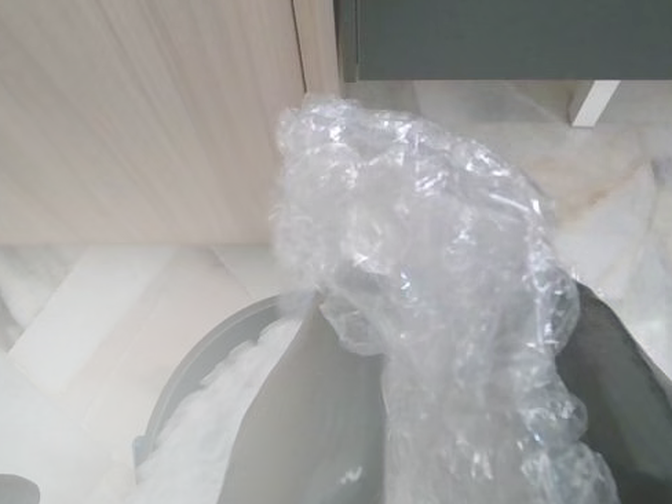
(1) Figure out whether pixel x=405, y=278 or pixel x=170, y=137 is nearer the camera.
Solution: pixel x=405, y=278
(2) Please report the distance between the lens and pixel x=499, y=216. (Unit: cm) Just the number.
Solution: 6.9
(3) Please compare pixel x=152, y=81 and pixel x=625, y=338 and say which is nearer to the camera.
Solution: pixel x=625, y=338
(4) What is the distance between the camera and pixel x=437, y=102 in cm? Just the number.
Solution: 91.1
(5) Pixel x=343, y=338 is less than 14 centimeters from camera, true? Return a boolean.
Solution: true
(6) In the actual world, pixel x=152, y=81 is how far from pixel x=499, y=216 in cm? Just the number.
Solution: 42.6
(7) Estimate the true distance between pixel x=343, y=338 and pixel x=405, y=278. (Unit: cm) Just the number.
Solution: 1.3
